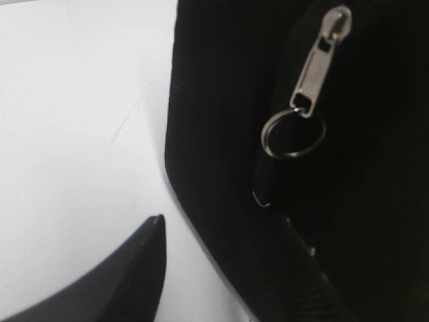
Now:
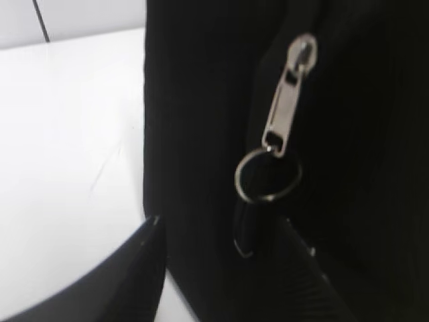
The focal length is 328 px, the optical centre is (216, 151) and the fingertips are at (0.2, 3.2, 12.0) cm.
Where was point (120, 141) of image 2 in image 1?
[139, 98]
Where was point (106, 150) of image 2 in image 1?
[126, 104]
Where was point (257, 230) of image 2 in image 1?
[277, 185]
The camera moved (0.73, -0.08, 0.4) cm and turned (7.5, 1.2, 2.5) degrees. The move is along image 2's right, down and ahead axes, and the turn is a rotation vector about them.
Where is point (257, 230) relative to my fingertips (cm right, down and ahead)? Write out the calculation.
Same point in image 1: (277, 185)
Lens distortion: small
With the camera's turn undone = (277, 185) rotated by (-7.5, -1.2, -2.5) degrees = (274, 226)
Parallax in x = 274 - 257 = 17 px
Pixels from centre = 274 - 216 = 58 px
Depth = (focal length * move right - pixels from centre * move ahead) / parallax = (328 * 0.73 - 58 * 0.4) / 17 = (239.44 - 23.2) / 17 = 216.24 / 17 = 12.7 cm
Right of the camera = (x - centre x) * depth / focal length = (257 - 216) * 12.7 / 328 = 1.6 cm
Down from the camera = (y - centre y) * depth / focal length = (230 - 151) * 12.7 / 328 = 3.1 cm
Offset = (right, down, depth) - fingertips = (1.6, 3.1, 12.7) - (0.2, 3.2, 12.0) = (1.4, -0.1, 0.7) cm
Between the fingers? maybe
